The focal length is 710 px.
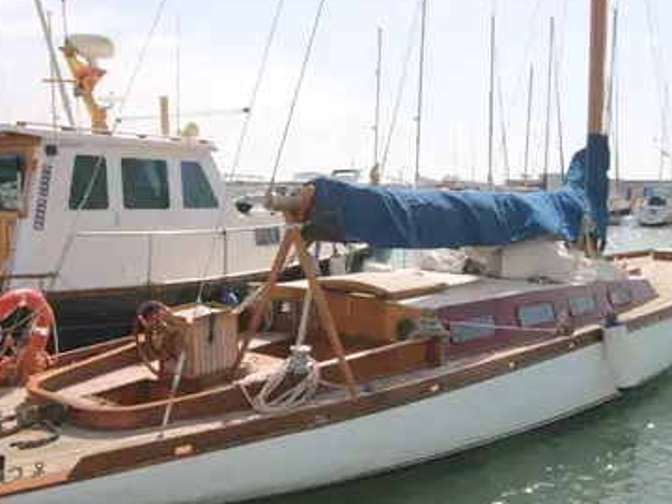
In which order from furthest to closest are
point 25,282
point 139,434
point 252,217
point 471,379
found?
point 252,217
point 25,282
point 471,379
point 139,434

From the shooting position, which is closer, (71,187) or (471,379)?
(471,379)

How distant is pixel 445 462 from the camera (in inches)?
300

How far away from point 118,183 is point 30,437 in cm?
528

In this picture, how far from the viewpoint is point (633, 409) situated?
9.56m

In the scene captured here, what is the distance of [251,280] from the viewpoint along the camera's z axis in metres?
11.9

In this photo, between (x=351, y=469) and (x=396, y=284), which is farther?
(x=396, y=284)

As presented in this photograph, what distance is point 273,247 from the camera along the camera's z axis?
518 inches

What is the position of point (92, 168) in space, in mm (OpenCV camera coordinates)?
(-3390, -1154, 10266)

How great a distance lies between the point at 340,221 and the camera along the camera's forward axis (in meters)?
6.76

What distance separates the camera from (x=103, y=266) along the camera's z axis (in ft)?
33.3

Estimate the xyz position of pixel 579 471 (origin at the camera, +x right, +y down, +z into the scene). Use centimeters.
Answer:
(270, 243, 761)

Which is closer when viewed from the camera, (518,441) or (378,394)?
(378,394)

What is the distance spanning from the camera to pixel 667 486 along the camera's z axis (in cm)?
727

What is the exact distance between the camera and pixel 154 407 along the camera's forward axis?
614 cm

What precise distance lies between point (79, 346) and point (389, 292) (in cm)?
425

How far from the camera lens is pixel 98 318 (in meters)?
9.59

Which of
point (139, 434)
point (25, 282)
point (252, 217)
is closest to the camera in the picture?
point (139, 434)

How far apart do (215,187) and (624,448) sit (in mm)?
7277

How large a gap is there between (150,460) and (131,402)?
4.66 ft

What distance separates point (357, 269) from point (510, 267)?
6811 mm

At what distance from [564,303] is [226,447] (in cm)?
524

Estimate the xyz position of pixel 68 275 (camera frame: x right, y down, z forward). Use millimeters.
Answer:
(-3558, 322, 9777)
